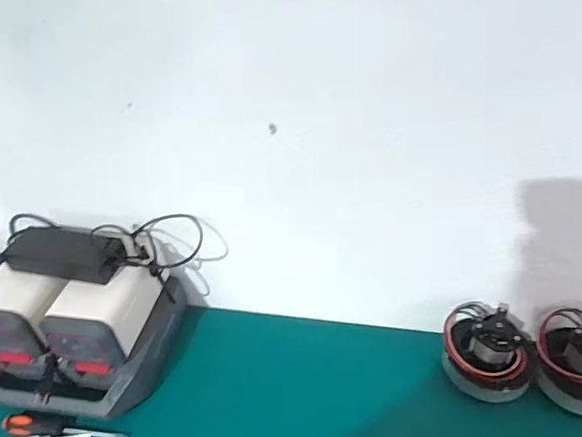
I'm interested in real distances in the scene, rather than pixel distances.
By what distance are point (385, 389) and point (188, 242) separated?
0.40 m

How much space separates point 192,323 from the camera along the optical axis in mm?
805

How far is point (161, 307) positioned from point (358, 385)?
1.131ft

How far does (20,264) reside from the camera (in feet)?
2.30

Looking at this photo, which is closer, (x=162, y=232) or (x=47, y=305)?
(x=47, y=305)

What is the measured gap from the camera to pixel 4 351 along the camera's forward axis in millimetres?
701

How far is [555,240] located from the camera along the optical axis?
0.64m

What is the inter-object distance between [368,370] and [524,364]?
0.23 m

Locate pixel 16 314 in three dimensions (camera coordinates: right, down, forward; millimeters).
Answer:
(-391, 137, 637)

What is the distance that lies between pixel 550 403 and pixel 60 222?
2.736ft

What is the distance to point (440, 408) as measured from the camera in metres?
0.69

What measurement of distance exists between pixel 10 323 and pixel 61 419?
16.3 centimetres

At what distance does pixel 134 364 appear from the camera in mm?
658

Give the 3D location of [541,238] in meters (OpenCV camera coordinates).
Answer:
(0.360, 0.030, 0.653)

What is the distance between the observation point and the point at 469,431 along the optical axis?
0.67 metres

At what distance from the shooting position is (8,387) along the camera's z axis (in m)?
0.70

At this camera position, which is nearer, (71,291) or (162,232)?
(71,291)

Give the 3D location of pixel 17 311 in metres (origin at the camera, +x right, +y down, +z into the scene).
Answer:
(-0.390, 0.134, 0.639)

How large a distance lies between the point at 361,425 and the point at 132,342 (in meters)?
0.37

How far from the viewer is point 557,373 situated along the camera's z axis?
25.42 inches
